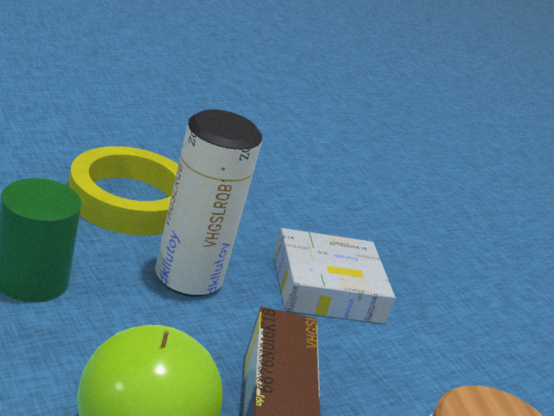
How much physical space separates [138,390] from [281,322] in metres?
0.14

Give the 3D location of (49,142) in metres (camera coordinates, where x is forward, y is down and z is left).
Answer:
(0.758, -0.060, 0.210)

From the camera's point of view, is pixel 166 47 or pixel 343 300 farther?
pixel 166 47

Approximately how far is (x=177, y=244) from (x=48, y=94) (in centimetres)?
33.0

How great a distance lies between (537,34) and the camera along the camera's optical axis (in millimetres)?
1612

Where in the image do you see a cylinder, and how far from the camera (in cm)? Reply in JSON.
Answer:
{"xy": [37, 238], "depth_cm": 53.8}

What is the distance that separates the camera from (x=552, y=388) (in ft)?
2.08

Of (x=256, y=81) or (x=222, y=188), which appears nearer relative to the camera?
(x=222, y=188)

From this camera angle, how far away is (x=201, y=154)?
55.5 cm

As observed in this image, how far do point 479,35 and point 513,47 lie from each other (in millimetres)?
64

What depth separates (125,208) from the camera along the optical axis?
65.1 cm

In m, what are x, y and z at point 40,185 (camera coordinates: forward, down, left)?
(0.565, -0.016, 0.163)

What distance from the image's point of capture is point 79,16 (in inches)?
41.40

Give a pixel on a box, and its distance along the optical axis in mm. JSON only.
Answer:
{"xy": [332, 276], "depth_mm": 638}

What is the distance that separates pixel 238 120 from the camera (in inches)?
22.85

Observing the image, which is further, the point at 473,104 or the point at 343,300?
the point at 473,104

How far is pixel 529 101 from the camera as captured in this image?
48.46 inches

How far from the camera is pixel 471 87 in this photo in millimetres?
1216

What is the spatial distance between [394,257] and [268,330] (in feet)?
0.78
